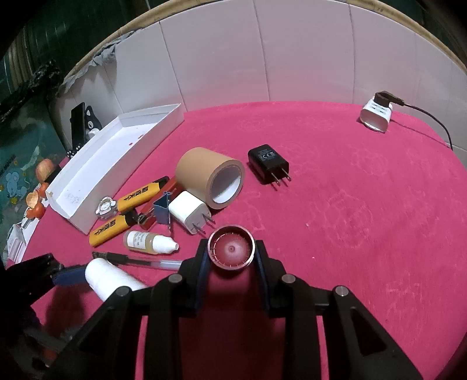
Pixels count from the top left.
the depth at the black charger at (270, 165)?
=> 17.5cm.
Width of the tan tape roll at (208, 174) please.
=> 4.4cm.
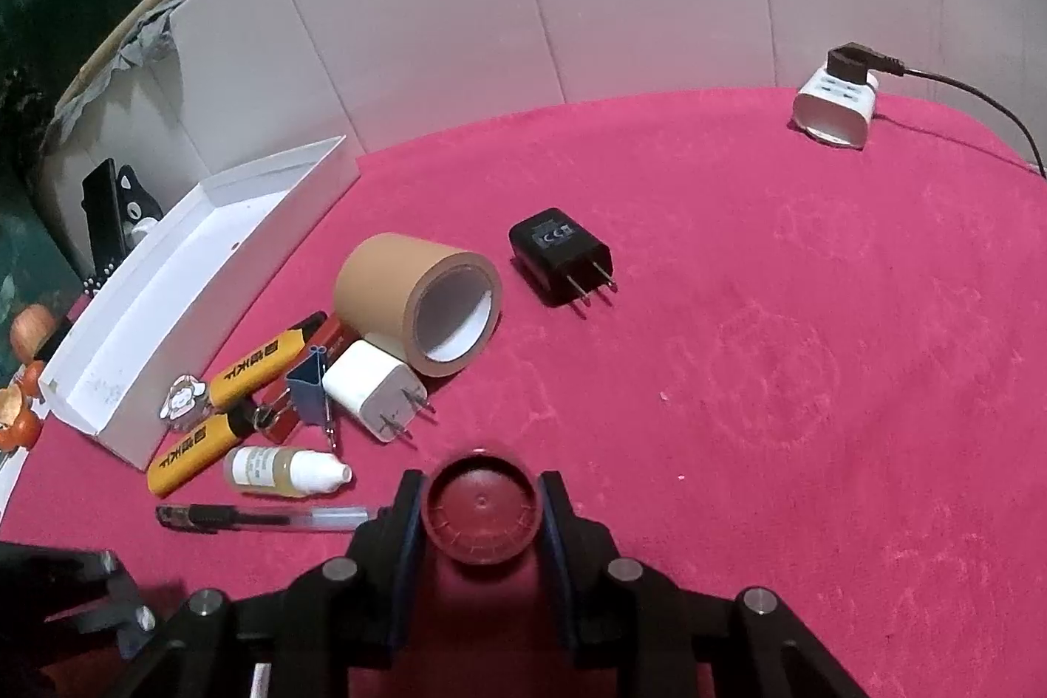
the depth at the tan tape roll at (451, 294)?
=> 17.6cm.
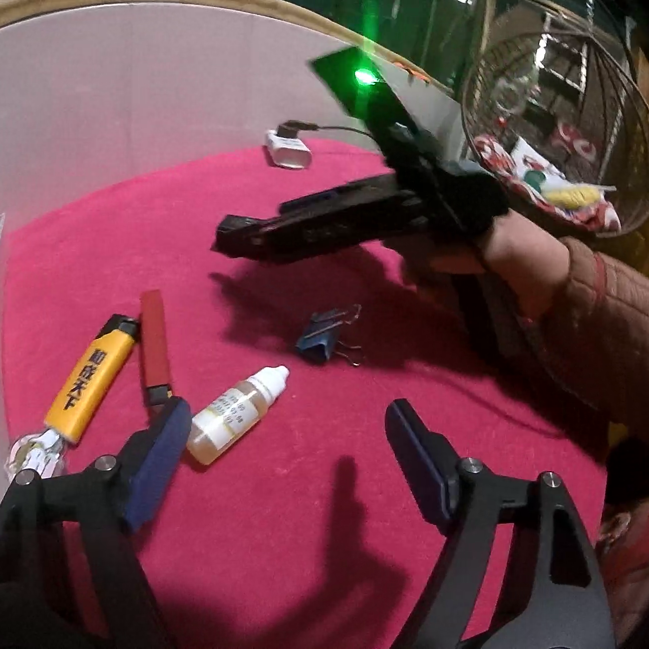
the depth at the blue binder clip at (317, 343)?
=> 16.7cm.
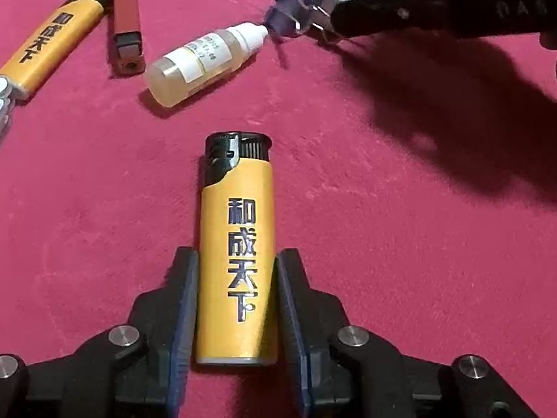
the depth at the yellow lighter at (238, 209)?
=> 12.5cm.
